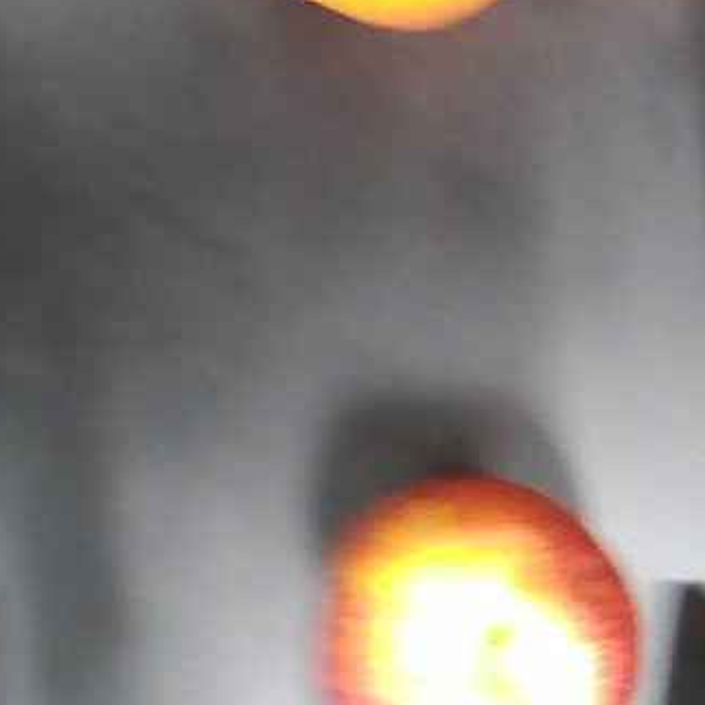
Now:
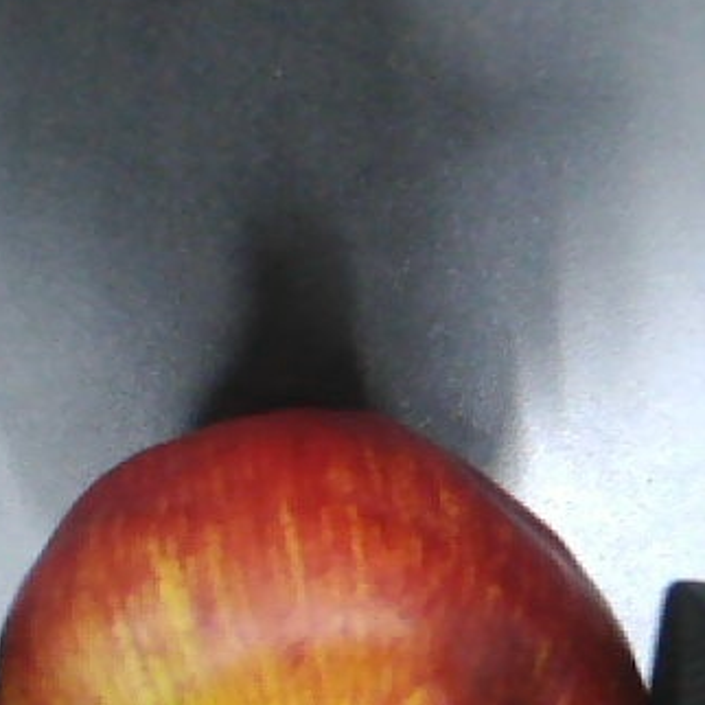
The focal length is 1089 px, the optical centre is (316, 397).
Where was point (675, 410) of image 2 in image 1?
[627, 499]
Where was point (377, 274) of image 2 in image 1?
[453, 412]
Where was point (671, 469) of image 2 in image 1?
[626, 536]
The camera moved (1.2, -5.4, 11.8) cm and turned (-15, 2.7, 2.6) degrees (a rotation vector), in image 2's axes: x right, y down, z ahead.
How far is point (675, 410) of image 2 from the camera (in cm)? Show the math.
Match in image 1: (627, 499)
Lens distortion: small
With the camera's turn undone = (627, 499) rotated by (15, -2.7, -2.6) degrees = (573, 199)
Disparity in y = 199 − 410 = -211 px
Pixels from centre = 199 − 397 = -198 px
Depth = (focal length × move down − pixels from centre × move ahead) ÷ disparity = (1089 × (-5.4) − (-198) × 11.8) ÷ (-211) = (-5880.6 − (-2336.4)) ÷ (-211) = -3544.2 ÷ (-211) = 16.8 cm
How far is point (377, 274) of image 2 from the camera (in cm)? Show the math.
Match in image 1: (453, 412)
Lens distortion: small
With the camera's turn undone = (453, 412) rotated by (15, -2.7, -2.6) degrees = (398, 117)
Disparity in y = 117 − 274 = -157 px
Pixels from centre = 117 − 397 = -280 px
Depth = (focal length × move down − pixels from centre × move ahead) ÷ disparity = (1089 × (-5.4) − (-280) × 11.8) ÷ (-157) = (-5880.6 − (-3304)) ÷ (-157) = -2576.6 ÷ (-157) = 16.4 cm
